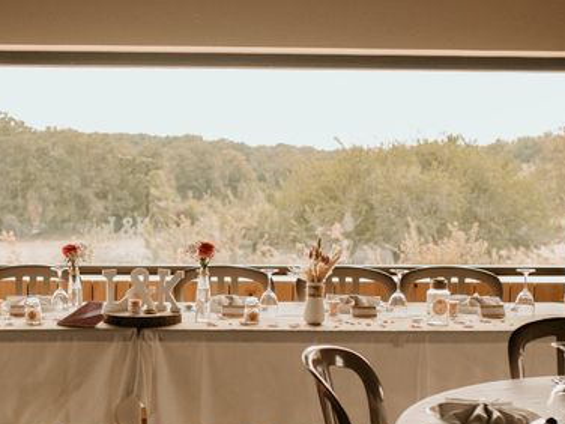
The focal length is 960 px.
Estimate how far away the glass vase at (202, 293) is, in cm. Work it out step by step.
Opposite edges: (203, 267), (201, 321)
Real span ≈ 24.4 cm
Span in pixels = √((203 - 201)² + (321 - 267)²) = 54 px
Distance = focal length · real span / span in pixels = 960 · 24.4 / 54 = 433.8 cm
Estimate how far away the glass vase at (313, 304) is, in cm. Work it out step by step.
Opposite edges: (314, 282), (314, 326)
Real span ≈ 19.0 cm
Span in pixels = 326 - 282 = 44 px
Distance = focal length · real span / span in pixels = 960 · 19.0 / 44 = 414.5 cm
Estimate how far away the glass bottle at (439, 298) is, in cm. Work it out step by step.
Opposite edges: (438, 277), (438, 324)
Real span ≈ 20.7 cm
Span in pixels = 324 - 277 = 47 px
Distance = focal length · real span / span in pixels = 960 · 20.7 / 47 = 422.8 cm
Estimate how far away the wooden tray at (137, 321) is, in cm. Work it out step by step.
Opposite edges: (103, 321), (181, 320)
Real span ≈ 31.8 cm
Span in pixels = √((181 - 103)² + (321 - 320)²) = 78 px
Distance = focal length · real span / span in pixels = 960 · 31.8 / 78 = 391.4 cm
